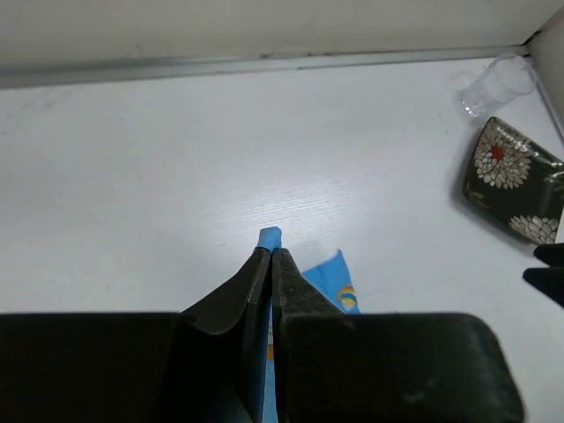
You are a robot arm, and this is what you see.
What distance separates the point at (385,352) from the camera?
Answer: 1.3 in
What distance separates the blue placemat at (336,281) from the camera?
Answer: 19.4 in
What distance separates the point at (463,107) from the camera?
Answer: 25.6 in
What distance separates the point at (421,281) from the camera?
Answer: 20.8 in
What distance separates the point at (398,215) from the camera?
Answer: 21.7 in
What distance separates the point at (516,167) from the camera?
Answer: 24.4 in
